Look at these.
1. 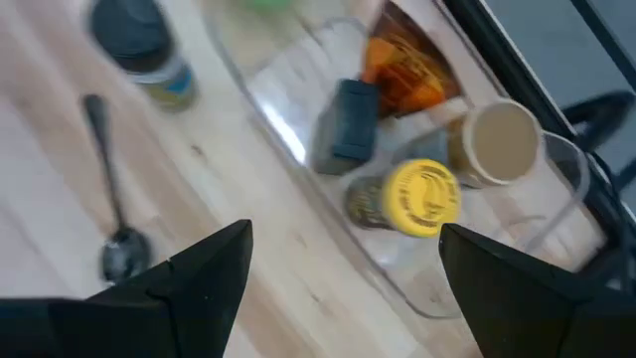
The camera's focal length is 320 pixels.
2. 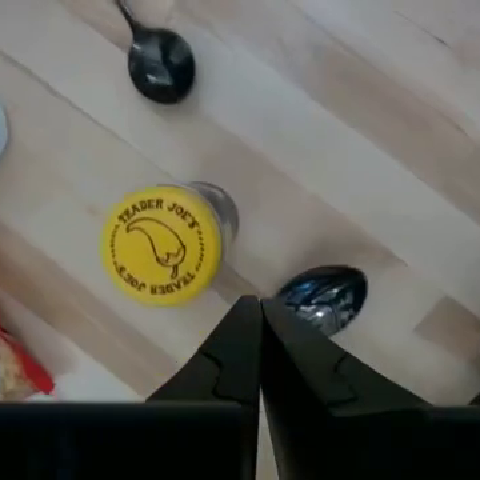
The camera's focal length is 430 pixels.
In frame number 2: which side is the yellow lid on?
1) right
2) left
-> 2
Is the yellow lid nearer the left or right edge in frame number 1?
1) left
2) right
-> 2
